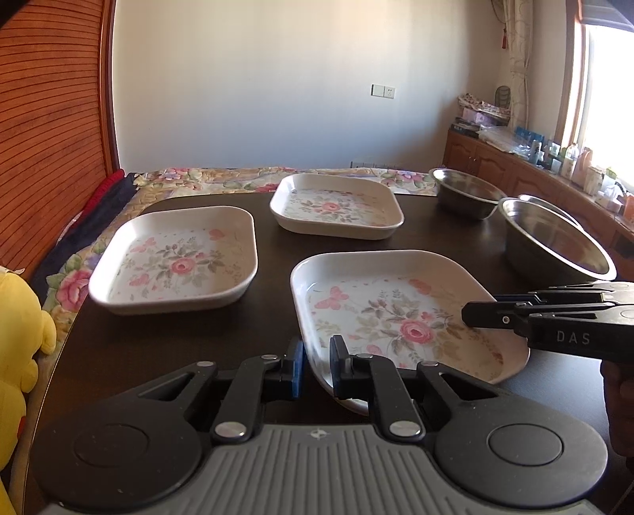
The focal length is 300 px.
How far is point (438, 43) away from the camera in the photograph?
154.6 cm

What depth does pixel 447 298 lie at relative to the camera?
0.209m

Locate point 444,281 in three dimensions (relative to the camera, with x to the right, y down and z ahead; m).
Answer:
(0.096, 0.006, 0.215)

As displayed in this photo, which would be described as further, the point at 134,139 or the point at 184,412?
the point at 134,139

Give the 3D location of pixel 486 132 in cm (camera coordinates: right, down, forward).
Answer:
(111.5, -95.3, 158.3)

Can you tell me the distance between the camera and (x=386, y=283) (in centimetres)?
21.8

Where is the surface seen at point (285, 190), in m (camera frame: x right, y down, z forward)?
(-0.046, -0.110, 0.376)

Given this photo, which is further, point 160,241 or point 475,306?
point 160,241

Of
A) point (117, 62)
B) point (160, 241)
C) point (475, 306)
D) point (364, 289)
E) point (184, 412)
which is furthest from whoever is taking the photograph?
point (117, 62)

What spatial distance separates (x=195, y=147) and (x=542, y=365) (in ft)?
7.097

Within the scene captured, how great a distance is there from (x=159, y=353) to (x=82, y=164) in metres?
0.983

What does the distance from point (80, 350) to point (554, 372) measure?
0.369 metres

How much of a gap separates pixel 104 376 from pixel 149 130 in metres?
2.134

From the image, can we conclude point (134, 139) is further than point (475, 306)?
Yes

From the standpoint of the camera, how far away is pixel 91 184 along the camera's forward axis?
0.786 m

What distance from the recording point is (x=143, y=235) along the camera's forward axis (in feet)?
0.914

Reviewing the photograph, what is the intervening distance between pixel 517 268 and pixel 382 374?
285 millimetres

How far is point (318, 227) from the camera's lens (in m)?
0.302

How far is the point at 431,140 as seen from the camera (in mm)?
2025

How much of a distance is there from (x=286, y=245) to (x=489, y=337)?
20.1cm

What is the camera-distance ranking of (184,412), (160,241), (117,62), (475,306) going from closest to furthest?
(184,412)
(475,306)
(160,241)
(117,62)

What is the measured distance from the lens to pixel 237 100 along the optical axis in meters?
1.665

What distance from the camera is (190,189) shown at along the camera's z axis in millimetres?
1037
